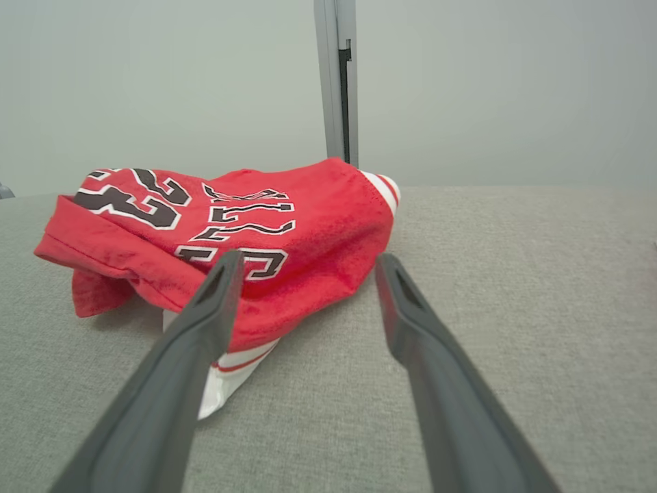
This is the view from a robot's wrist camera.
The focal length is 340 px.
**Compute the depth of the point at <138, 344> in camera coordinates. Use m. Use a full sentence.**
The camera sees the point at <138, 344> at a depth of 0.219 metres.

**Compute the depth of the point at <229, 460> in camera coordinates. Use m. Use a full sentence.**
The camera sees the point at <229, 460> at a depth of 0.162 metres.

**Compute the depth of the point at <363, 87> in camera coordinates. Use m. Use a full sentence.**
The camera sees the point at <363, 87> at a depth of 0.608 metres.

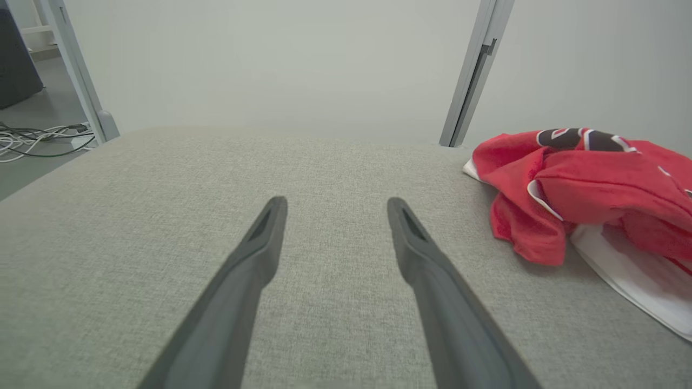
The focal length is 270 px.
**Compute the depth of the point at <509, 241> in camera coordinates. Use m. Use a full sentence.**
The camera sees the point at <509, 241> at a depth of 0.229 metres.

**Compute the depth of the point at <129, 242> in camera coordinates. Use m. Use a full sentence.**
The camera sees the point at <129, 242> at a depth of 0.207 metres.

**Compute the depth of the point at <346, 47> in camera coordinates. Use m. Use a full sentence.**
The camera sees the point at <346, 47> at a depth of 0.599 metres.

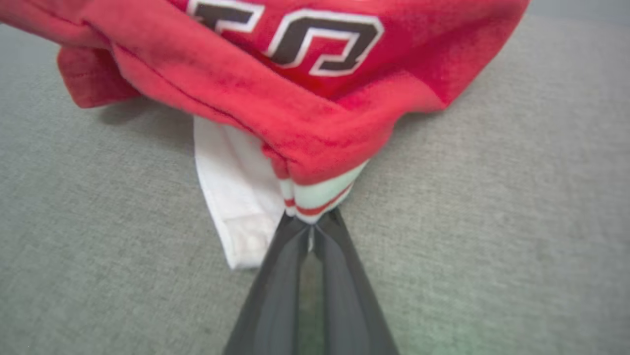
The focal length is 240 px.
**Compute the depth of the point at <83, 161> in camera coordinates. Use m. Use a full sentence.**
The camera sees the point at <83, 161> at a depth of 0.119 metres.

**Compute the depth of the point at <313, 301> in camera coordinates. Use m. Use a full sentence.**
The camera sees the point at <313, 301> at a depth of 0.080 metres.

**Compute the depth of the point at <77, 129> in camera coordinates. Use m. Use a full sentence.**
The camera sees the point at <77, 129> at a depth of 0.134 metres.

